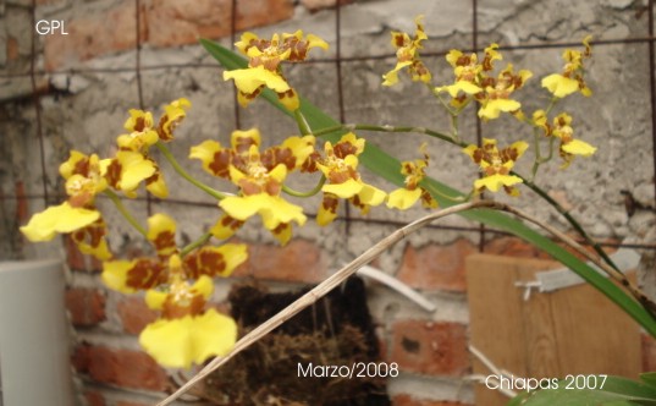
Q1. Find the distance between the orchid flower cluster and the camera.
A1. 29.9 cm

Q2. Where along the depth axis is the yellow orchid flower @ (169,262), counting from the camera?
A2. 28.9 cm

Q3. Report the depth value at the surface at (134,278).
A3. 28.8 cm

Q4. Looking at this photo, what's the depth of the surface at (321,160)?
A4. 33.4 cm

